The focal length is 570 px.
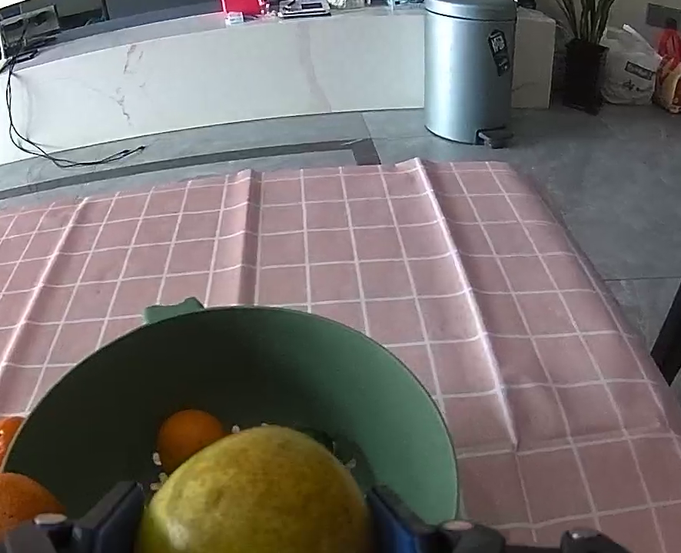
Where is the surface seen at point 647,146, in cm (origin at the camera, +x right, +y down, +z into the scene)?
(97.8, -43.7, 161.4)

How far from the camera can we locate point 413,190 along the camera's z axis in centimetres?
54.2

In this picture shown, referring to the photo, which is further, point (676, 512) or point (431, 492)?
point (676, 512)

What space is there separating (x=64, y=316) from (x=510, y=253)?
365 millimetres

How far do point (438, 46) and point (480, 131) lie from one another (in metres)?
0.26

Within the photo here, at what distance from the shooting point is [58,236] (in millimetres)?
512

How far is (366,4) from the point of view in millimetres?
1654

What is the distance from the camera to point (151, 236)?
1.643 ft

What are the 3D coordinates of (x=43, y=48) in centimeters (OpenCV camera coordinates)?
(-94.9, -80.5, 164.4)

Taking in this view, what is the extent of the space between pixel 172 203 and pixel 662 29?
7.039ft

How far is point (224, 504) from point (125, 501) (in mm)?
27

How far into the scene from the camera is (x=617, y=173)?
1464 mm

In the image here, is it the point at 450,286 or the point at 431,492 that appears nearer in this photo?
the point at 431,492

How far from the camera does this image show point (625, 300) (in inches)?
42.02

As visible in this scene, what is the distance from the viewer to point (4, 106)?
5.032 feet

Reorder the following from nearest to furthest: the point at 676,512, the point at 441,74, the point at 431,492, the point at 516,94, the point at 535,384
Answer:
the point at 431,492 < the point at 676,512 < the point at 535,384 < the point at 441,74 < the point at 516,94

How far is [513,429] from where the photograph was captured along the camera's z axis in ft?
1.06

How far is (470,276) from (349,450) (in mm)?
194

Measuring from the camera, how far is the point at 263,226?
504 millimetres

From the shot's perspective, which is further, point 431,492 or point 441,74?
point 441,74

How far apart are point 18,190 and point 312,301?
144.2 centimetres

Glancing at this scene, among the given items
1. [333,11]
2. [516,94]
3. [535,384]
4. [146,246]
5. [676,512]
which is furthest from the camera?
[516,94]

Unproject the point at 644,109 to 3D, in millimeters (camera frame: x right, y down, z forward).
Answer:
(1124, -640, 1849)
